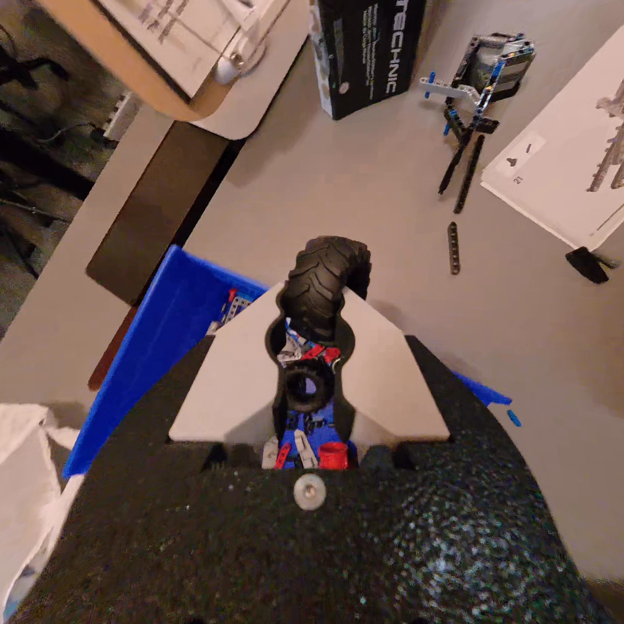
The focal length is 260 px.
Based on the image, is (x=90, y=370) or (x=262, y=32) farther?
(x=90, y=370)

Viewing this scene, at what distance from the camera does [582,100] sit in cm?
25.9

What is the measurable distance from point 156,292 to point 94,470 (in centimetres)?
19.3

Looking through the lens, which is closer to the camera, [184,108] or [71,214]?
[184,108]

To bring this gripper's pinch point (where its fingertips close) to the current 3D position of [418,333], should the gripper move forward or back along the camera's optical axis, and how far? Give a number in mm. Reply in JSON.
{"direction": "forward", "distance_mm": 122}

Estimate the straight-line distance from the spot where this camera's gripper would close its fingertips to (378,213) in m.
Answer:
0.188

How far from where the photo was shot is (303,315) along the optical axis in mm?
119

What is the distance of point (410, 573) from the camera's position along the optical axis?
0.041 metres

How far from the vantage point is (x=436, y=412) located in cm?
6.9

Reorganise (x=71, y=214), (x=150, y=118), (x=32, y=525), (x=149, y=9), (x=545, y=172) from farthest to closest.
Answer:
(x=71, y=214), (x=150, y=118), (x=32, y=525), (x=545, y=172), (x=149, y=9)

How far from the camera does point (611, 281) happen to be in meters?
0.249

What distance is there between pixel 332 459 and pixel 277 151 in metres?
0.353

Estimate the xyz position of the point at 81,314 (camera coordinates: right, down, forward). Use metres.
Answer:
(-0.309, 0.003, 0.350)

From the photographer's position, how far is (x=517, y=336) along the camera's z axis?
0.848ft

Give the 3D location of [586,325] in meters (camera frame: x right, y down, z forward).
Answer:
(0.261, 0.013, 0.249)

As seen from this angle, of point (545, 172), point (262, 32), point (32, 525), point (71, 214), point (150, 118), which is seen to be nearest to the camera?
point (262, 32)

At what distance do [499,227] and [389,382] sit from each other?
11.07 inches

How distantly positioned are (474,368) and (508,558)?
0.257m

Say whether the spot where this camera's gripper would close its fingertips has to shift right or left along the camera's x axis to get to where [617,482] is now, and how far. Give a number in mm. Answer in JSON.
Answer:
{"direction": "right", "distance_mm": 272}

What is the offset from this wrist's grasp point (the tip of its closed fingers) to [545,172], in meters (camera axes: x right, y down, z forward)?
(0.239, -0.128, 0.116)

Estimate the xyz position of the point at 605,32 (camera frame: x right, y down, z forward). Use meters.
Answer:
(0.303, -0.288, 0.271)

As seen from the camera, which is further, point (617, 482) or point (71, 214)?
point (71, 214)

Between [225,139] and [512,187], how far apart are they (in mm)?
341

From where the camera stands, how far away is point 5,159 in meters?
0.441

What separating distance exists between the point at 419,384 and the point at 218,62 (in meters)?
0.302

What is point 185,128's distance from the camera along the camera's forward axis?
35.3 centimetres

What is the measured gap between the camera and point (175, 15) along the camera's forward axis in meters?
0.200
